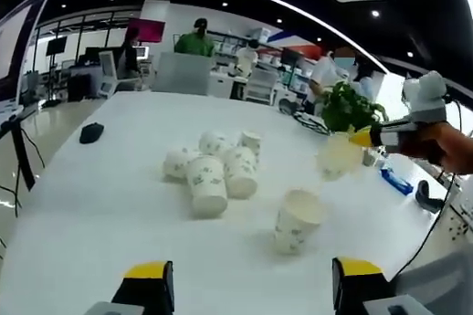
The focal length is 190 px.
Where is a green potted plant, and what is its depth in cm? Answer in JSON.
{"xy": [348, 112], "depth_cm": 70.8}
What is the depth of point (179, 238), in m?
0.256
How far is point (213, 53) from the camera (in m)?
2.043
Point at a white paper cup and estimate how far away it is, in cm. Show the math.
Location: (205, 177)
Opposite edges: (191, 188), (224, 184)
Size in pixels = sqrt((224 - 191)^2 + (188 - 184)^2) = 33 px
True size ≈ 5.5 cm
Distance from the camera = focal length * true size / size in pixels = 190 * 5.5 / 33 = 31.7 cm
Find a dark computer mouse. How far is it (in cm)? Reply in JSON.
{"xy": [92, 131], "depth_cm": 38.4}
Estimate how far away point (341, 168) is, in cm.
31.0
